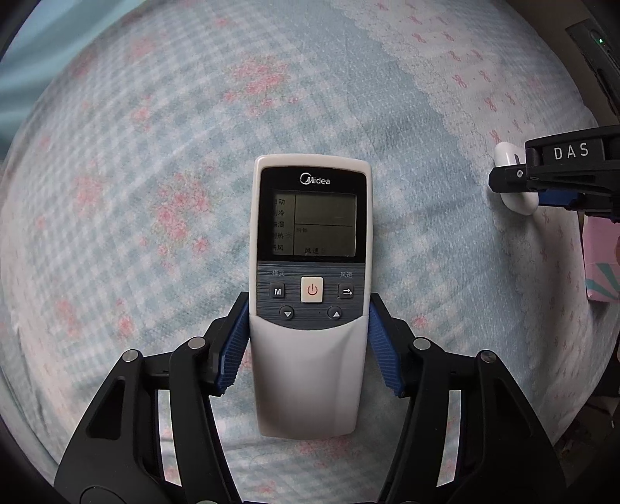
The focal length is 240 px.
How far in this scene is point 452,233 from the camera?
14.5 centimetres

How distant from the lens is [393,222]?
0.143 m

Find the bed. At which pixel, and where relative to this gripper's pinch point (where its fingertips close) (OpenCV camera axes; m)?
(162, 127), offset (-0.108, -0.115, 0.007)

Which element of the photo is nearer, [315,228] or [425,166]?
[315,228]

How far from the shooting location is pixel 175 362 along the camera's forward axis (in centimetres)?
6.3

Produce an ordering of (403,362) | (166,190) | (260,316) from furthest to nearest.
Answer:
1. (166,190)
2. (260,316)
3. (403,362)

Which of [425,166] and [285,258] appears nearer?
[285,258]

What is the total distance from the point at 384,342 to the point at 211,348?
0.213 ft

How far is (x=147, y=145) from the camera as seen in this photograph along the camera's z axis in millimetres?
136

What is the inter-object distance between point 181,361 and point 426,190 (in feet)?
0.533

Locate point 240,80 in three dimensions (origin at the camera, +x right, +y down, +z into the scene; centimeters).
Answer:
(-5.1, -11.5, 14.2)

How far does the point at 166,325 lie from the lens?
0.418ft

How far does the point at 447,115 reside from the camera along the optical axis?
0.150 meters

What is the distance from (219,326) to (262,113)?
0.130 meters

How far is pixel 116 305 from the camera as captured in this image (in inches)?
4.96

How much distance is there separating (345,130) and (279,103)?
1.90 inches

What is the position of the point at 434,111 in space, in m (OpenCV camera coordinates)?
(0.096, -0.098, 0.149)

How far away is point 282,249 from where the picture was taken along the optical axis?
105mm

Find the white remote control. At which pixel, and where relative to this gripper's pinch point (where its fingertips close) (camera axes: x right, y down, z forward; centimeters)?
(312, 299), offset (0.1, -0.7, -2.6)
